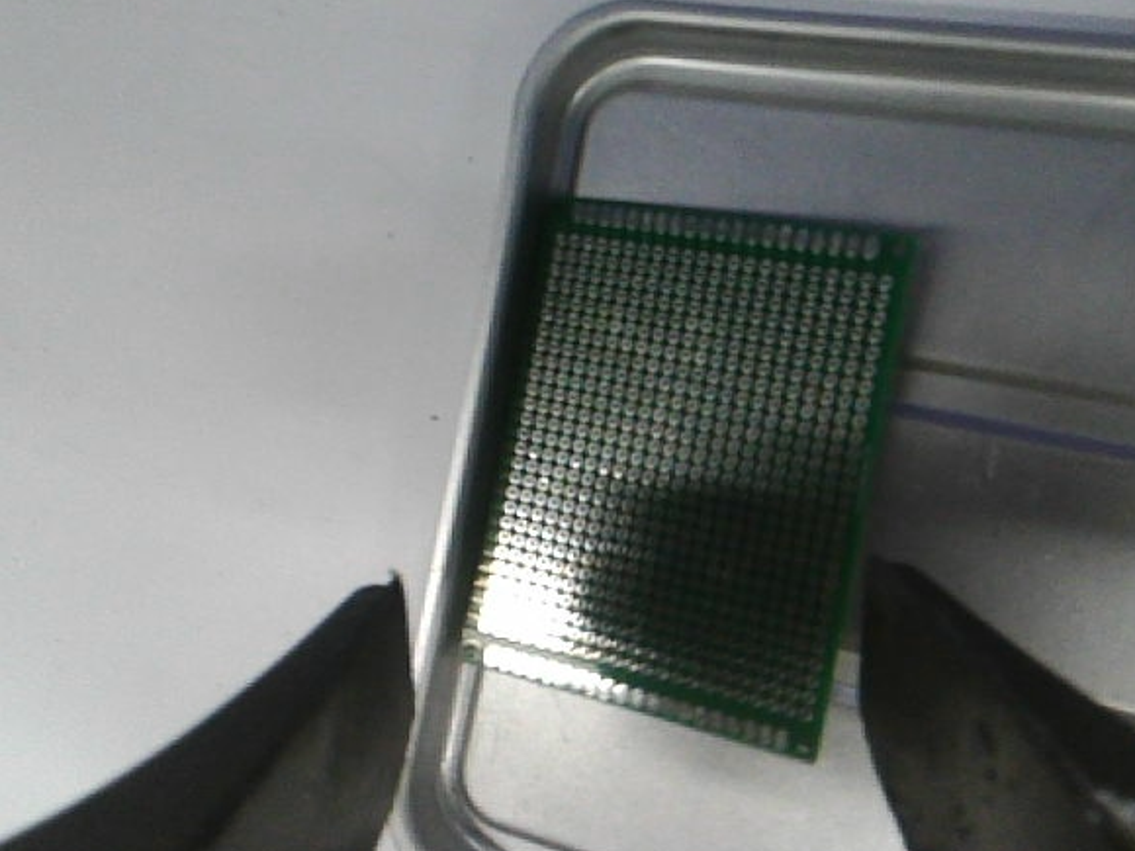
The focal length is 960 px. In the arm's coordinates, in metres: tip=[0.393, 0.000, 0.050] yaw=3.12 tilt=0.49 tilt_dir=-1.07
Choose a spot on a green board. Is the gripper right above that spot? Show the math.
Green board: at (672, 544)
Going straight down, the gripper lands at: (704, 596)
Error right in the picture ~ -0.005 m
Error up in the picture ~ 0.008 m
Picture right, in the arm's axes = (cos(yaw), sin(yaw)) = (cos(3.12), sin(3.12)) = (-1.000, 0.022)
Picture up, in the arm's axes = (-sin(yaw), cos(yaw)) = (-0.022, -1.000)
Move = error right * picture right + error up * picture up = -0.005 * (-1.000, 0.022) + 0.008 * (-0.022, -1.000) = (0.005, -0.008) m
Target = tip + move = (0.393, 0.000) + (0.005, -0.008) = (0.398, -0.008) m
Length of the move = sqrt(0.005**2 + (-0.008)**2) = 0.009 m
Lined up (within 0.02 m)? 0.009 < 0.02, so yes
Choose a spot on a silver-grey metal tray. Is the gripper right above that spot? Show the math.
Silver-grey metal tray: at (1063, 480)
Going straight down, the gripper lands at: (704, 596)
Error right in the picture ~ 0.054 m
Error up in the picture ~ 0.018 m
Picture right, in the arm's axes = (cos(yaw), sin(yaw)) = (cos(3.12), sin(3.12)) = (-1.000, 0.022)
Picture up, in the arm's axes = (-sin(yaw), cos(yaw)) = (-0.022, -1.000)
Move = error right * picture right + error up * picture up = 0.054 * (-1.000, 0.022) + 0.018 * (-0.022, -1.000) = (-0.054, -0.017) m
Target = tip + move = (0.393, 0.000) + (-0.054, -0.017) = (0.339, -0.017) m
Length of the move = sqrt((-0.054)**2 + (-0.017)**2) = 0.057 m
Lined up (within 0.02 m)? 0.057 >= 0.02, so no
